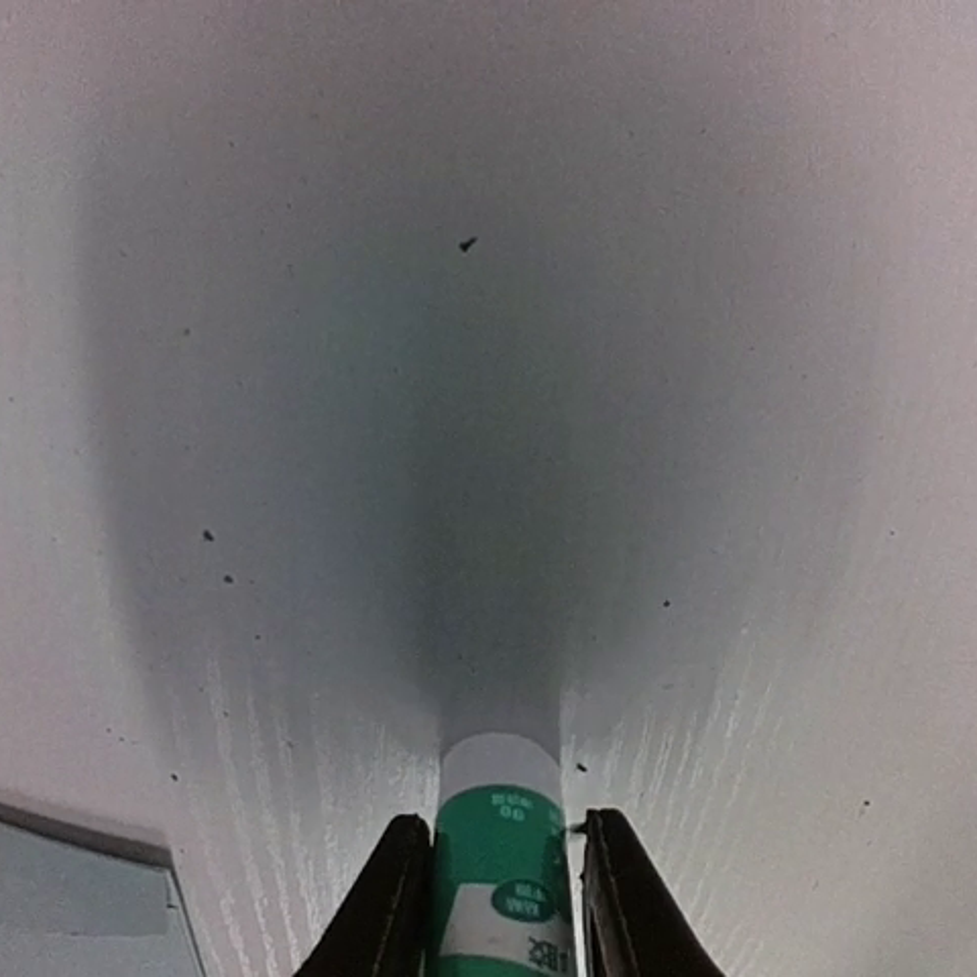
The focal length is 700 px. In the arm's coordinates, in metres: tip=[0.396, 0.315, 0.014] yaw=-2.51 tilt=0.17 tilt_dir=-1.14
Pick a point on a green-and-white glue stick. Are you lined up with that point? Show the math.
Green-and-white glue stick: at (501, 845)
Where the gripper would land: (505, 781)
Offset right in the image: about 0.000 m
Offset up in the image: about 0.008 m (as if seen from straight overhead; perspective puts the point's pixel below the landing spot)
Image right, in the arm's axes = (cos(yaw), sin(yaw)) = (cos(-2.51), sin(-2.51)) = (-0.807, -0.590)
Image up, in the arm's axes = (-sin(yaw), cos(yaw)) = (0.590, -0.807)
Move = offset right * image right + offset up * image up = 0.000 * (-0.807, -0.590) + 0.008 * (0.590, -0.807) = (0.005, -0.006) m
New position = tip + move = (0.396, 0.315) + (0.005, -0.006) = (0.401, 0.309) m
Length of the move = sqrt(0.005^2 + (-0.006)^2) = 0.008 m
Lined up (within 0.02 m)? 0.008 < 0.02, so yes
